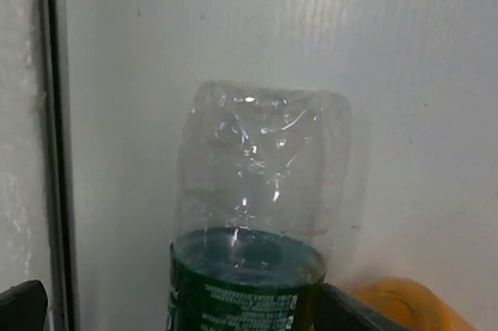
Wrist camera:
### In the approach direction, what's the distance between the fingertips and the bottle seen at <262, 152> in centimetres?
The fingertips would draw level with the bottle seen at <262, 152> after a forward move of 8.5 centimeters.

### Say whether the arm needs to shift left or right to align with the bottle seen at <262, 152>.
Relative to my fingers, the bottle seen at <262, 152> is on my right.

